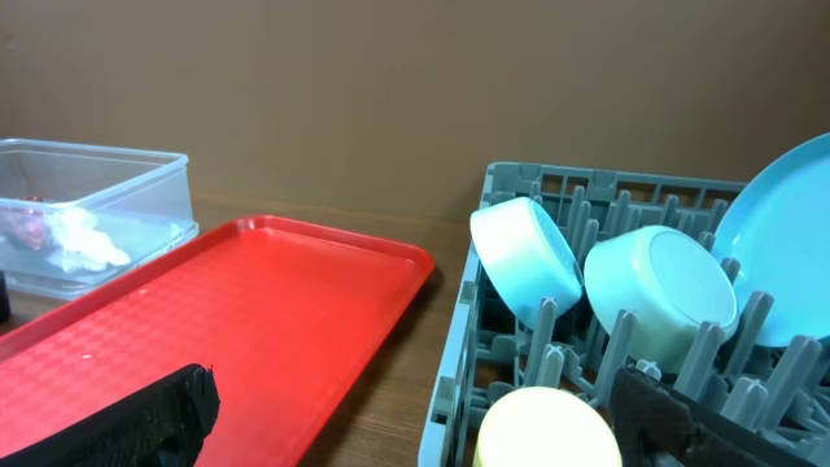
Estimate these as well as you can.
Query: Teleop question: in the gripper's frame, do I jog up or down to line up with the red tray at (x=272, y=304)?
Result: Shift down.
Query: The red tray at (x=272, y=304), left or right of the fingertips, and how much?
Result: I'd say 14.4 cm left.
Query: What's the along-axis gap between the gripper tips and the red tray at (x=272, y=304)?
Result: About 29.0 cm along the axis.
